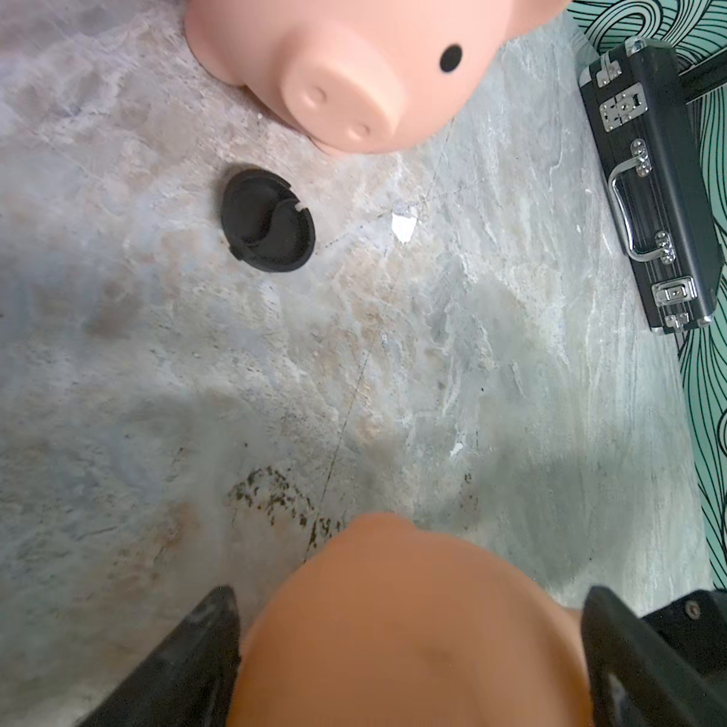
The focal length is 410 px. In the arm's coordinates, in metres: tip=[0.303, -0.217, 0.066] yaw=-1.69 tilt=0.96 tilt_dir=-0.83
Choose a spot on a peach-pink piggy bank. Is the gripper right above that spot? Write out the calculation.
Peach-pink piggy bank: at (366, 71)
Going straight down, the gripper lands at: (280, 556)
Error right in the image ≈ -0.012 m, after correcting for the viewing angle (in raw pixels, the point is right of the landing spot)
Error up in the image ≈ 0.132 m
Image right, in the arm's axes = (cos(yaw), sin(yaw)) = (cos(-1.69), sin(-1.69)) = (-0.119, -0.993)
Image up, in the arm's axes = (-sin(yaw), cos(yaw)) = (0.993, -0.119)
Move = error right × image right + error up × image up = -0.012 × (-0.119, -0.993) + 0.132 × (0.993, -0.119) = (0.133, -0.004) m
Target = tip + move = (0.303, -0.217) + (0.133, -0.004) = (0.436, -0.221) m
Length of the move = √(0.133² + (-0.004)²) = 0.133 m
Lined up (within 0.02 m)? 0.133 ≥ 0.02, so no
